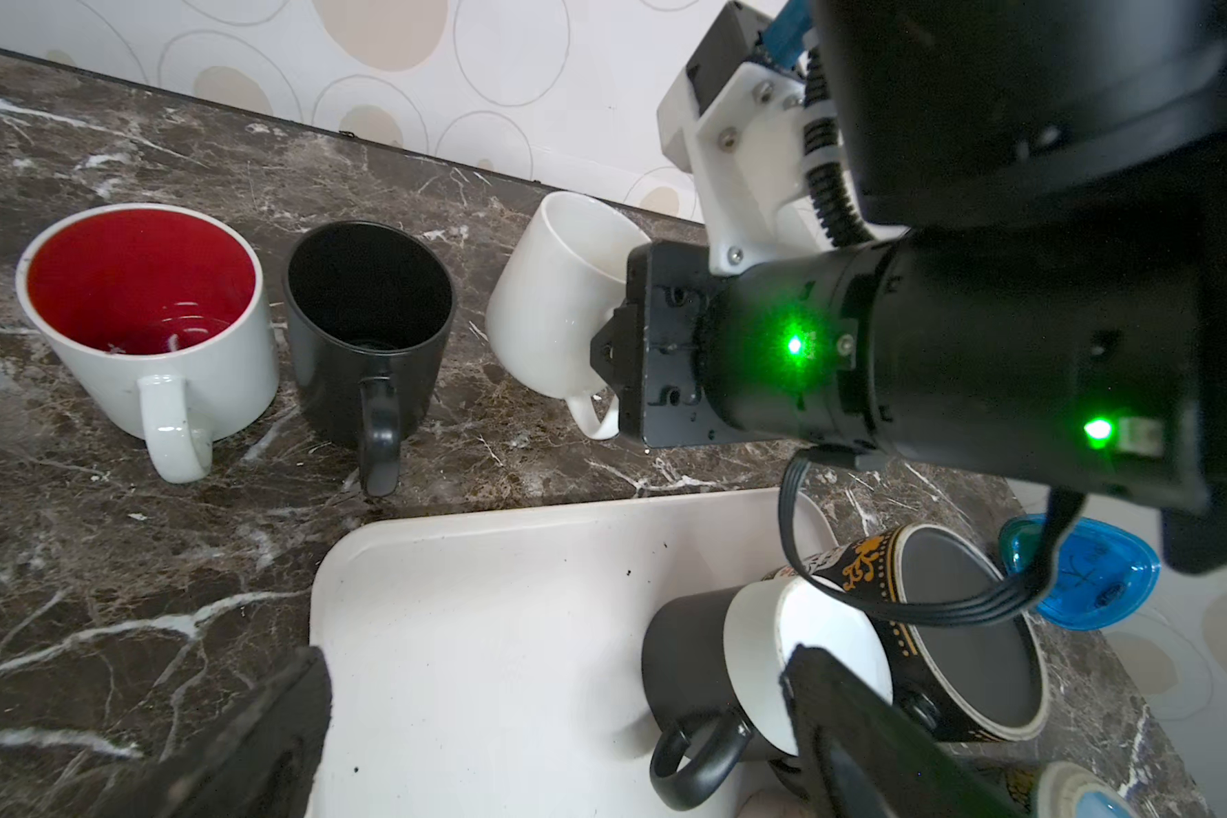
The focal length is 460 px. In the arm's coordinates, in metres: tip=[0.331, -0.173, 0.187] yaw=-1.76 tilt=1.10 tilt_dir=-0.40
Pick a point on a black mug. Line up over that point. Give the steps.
Black mug: at (367, 285)
Where the gripper would land: (424, 724)
Error right in the picture ≈ -0.072 m
Error up in the picture ≈ 0.199 m
Picture right, in the arm's axes = (cos(yaw), sin(yaw)) = (cos(-1.76), sin(-1.76)) = (-0.188, -0.982)
Picture up, in the arm's axes = (-sin(yaw), cos(yaw)) = (0.982, -0.188)
Move = error right × picture right + error up × picture up = -0.072 × (-0.188, -0.982) + 0.199 × (0.982, -0.188) = (0.209, 0.033) m
New position = tip + move = (0.331, -0.173) + (0.209, 0.033) = (0.540, -0.140) m
Distance to move = √(0.209² + 0.033²) = 0.212 m
Lined up already (within 0.02 m)? 0.212 ≥ 0.02, so no
